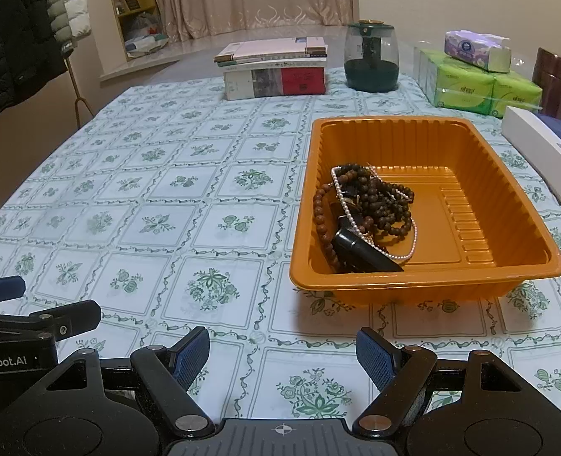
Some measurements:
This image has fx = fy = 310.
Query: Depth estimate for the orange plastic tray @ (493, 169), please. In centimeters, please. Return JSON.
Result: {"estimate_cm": 26.3}
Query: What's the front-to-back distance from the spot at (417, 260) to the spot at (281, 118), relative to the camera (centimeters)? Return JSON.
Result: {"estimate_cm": 25.8}
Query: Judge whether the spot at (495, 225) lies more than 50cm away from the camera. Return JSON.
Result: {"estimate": false}
